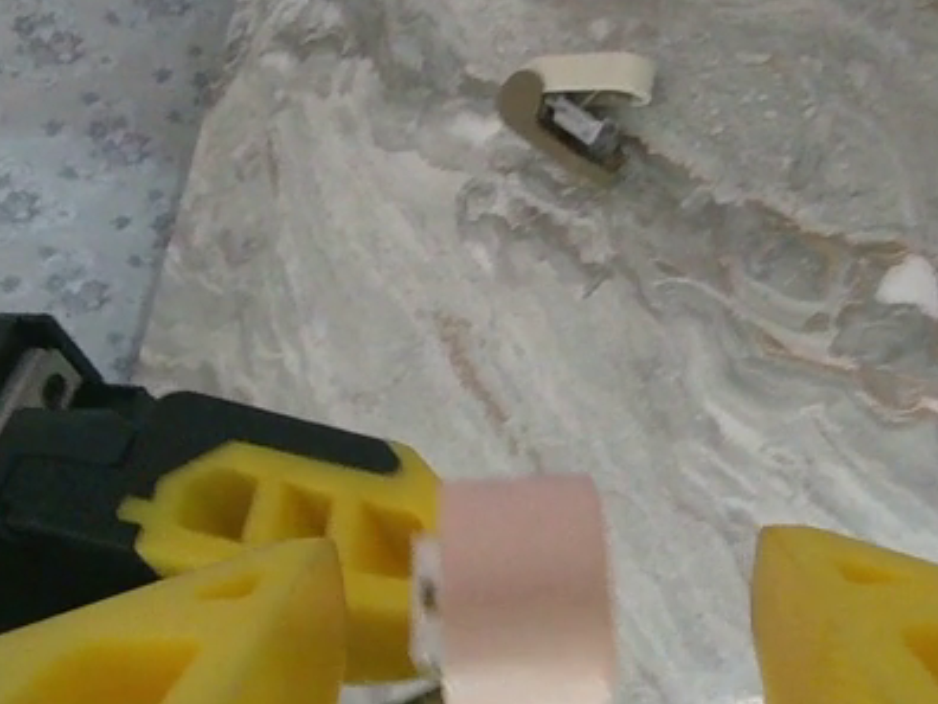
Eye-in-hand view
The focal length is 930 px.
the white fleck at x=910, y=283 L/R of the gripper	right
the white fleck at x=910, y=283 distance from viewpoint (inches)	11.5
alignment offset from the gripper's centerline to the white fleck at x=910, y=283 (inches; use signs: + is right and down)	[4.6, 2.7]
